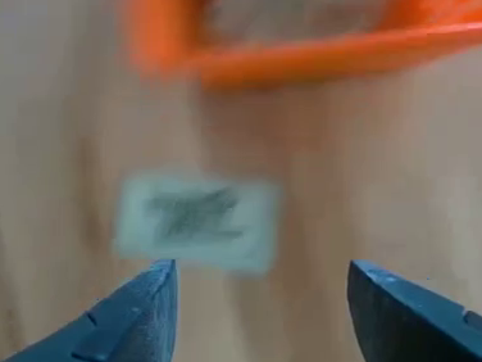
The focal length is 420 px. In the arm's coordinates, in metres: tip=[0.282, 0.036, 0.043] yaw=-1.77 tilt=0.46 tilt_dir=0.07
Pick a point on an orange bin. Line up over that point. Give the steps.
Orange bin: at (454, 10)
Where the gripper would land: (272, 263)
Offset right in the image ≈ 0.065 m
Offset up in the image ≈ 0.090 m
Image right, in the arm's axes = (cos(yaw), sin(yaw)) = (cos(-1.77), sin(-1.77)) = (-0.198, -0.980)
Image up, in the arm's axes = (-sin(yaw), cos(yaw)) = (0.980, -0.198)
Move = offset right × image right + offset up × image up = 0.065 × (-0.198, -0.980) + 0.090 × (0.980, -0.198) = (0.075, -0.082) m
Goal = tip + move = (0.282, 0.036) + (0.075, -0.082) = (0.357, -0.046) m
Distance to move = √(0.075² + (-0.082)²) = 0.111 m
Lined up before moving (within 0.02 m)? 0.111 ≥ 0.02, so no
